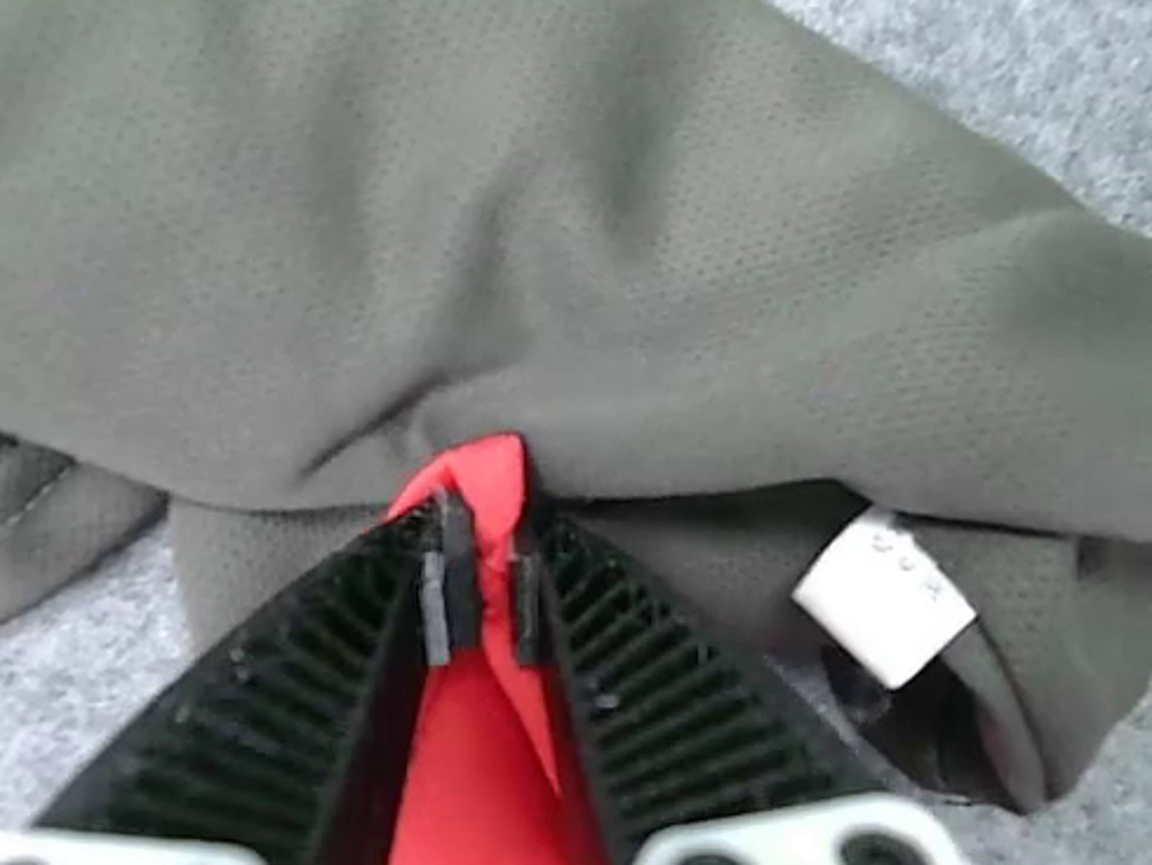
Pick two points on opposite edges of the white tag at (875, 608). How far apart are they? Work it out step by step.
Actual size ≈ 1.6 cm
Edges: (840, 644), (928, 556)
Apparent size = √((928 − 840)² + (644 − 556)²) = 124 px
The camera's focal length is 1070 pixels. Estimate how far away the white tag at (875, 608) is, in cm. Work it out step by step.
Distance = focal length × actual size ÷ apparent size = 1070 × 1.6 ÷ 124 = 13.8 cm
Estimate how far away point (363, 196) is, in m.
0.135
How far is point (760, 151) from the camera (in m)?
0.132
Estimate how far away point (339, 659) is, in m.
0.102
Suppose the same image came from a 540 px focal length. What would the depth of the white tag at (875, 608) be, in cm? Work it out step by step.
Distance = focal length × actual size ÷ apparent size = 540 × 1.6 ÷ 124 = 7.0 cm
